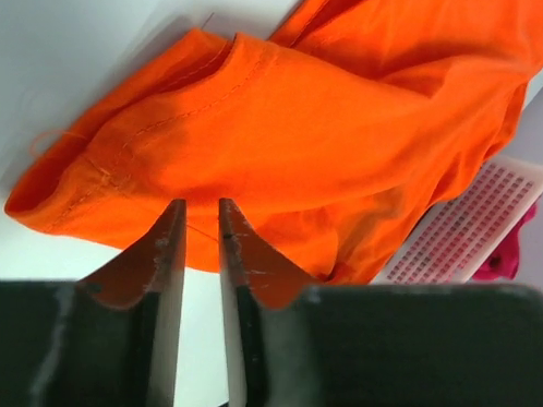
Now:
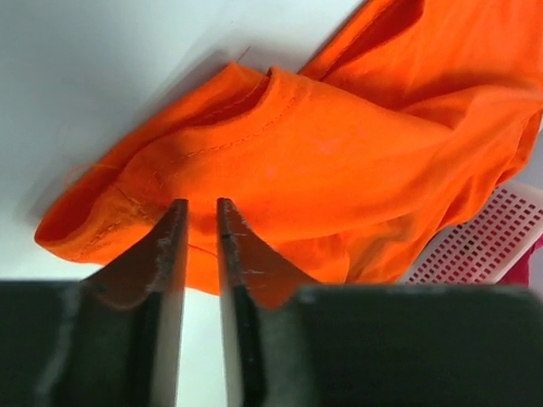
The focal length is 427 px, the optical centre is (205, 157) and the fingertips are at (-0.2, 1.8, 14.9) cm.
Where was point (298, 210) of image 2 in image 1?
[278, 182]
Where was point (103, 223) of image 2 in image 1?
[73, 194]
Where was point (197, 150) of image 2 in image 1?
[166, 118]
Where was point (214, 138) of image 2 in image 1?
[181, 104]
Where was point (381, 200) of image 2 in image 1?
[365, 173]
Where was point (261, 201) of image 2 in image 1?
[238, 172]
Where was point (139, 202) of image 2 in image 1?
[109, 173]
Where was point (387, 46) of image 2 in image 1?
[355, 11]
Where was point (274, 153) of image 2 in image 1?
[245, 120]
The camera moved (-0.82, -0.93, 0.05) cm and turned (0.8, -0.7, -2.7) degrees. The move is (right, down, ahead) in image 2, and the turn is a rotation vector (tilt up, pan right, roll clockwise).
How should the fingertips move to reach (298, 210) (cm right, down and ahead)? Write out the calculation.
In image 1: (278, 182)
Lens distortion: small
With the camera's turn undone = (278, 182) rotated by (-0.8, 0.7, 2.7) degrees = (282, 192)
Shift in y = 192 − 210 = -18 px
Pixels from centre = 192 − 157 = 35 px
Depth = (focal length × move down − pixels from centre × move ahead) / shift = (427 × (-0.93) − 35 × 0.05) / (-18) = (-397.11 − 1.75) / (-18) = -398.86 / (-18) = 22.2 cm
Right of the camera = (x − centre x) × depth / focal length = (298 − 205) × 22.2 / 427 = 4.8 cm
Down from the camera = (y − centre y) × depth / focal length = (210 − 157) × 22.2 / 427 = 2.8 cm
From the fingertips = (right, down, depth) − fingertips = (4.8, 2.8, 22.2) − (-0.2, 1.8, 14.9) = (5.0, 1.0, 7.3) cm
Between the fingers? no
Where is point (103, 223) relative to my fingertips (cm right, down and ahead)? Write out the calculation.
In image 1: (73, 194)
Lens distortion: small
With the camera's turn undone = (73, 194) rotated by (-0.8, 0.7, 2.7) degrees = (77, 194)
Shift in y = 194 − 223 = -29 px
Pixels from centre = 194 − 157 = 37 px
Depth = (focal length × move down − pixels from centre × move ahead) / shift = (427 × (-0.93) − 37 × 0.05) / (-29) = (-397.11 − 1.85) / (-29) = -398.96 / (-29) = 13.8 cm
Right of the camera = (x − centre x) × depth / focal length = (103 − 205) × 13.8 / 427 = -3.3 cm
Down from the camera = (y − centre y) × depth / focal length = (223 − 157) × 13.8 / 427 = 2.1 cm
From the fingertips = (right, down, depth) − fingertips = (-3.3, 2.1, 13.8) − (-0.2, 1.8, 14.9) = (-3.1, 0.3, -1.1) cm
Between the fingers? maybe
